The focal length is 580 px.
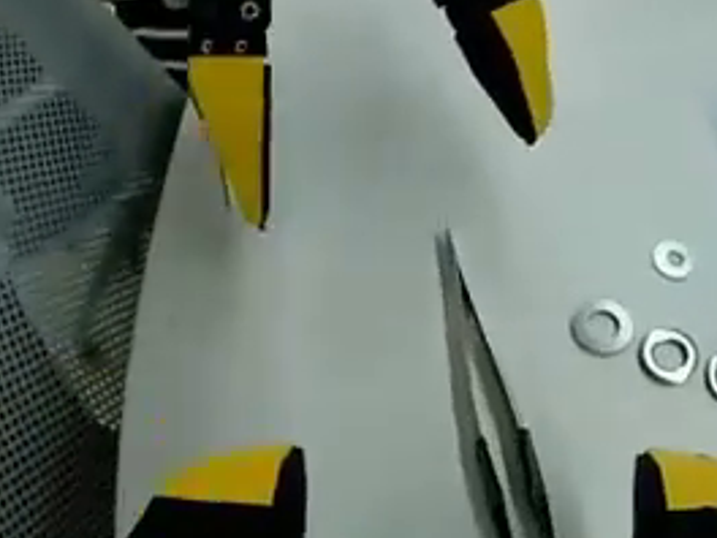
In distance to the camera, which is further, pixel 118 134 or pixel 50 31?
pixel 118 134

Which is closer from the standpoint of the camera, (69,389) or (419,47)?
(69,389)

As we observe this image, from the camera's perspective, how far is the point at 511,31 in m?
0.165

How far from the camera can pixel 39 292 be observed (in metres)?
0.208

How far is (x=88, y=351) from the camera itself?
0.702 feet

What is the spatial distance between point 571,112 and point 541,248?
3.03 inches

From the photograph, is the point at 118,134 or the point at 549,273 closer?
the point at 549,273

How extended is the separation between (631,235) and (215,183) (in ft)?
0.540

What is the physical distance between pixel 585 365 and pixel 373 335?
66 mm

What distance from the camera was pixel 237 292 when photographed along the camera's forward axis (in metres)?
0.199

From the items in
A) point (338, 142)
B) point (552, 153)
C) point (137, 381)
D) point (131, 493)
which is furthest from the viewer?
point (338, 142)

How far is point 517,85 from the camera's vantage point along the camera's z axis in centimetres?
17.2

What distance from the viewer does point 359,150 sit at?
233mm

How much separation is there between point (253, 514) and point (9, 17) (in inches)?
9.01

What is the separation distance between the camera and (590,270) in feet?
0.596

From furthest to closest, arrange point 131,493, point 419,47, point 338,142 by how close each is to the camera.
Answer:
point 419,47 > point 338,142 > point 131,493

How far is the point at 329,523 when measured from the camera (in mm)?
148

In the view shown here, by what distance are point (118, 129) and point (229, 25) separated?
137 mm

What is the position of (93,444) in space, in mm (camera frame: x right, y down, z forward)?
(-106, 70, 203)

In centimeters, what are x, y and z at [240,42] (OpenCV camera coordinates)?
(-3.4, -6.0, 14.7)

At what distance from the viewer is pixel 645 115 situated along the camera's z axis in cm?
22.1

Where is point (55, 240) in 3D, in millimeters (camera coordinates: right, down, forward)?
(-130, -8, 222)

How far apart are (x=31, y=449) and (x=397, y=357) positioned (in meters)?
0.141
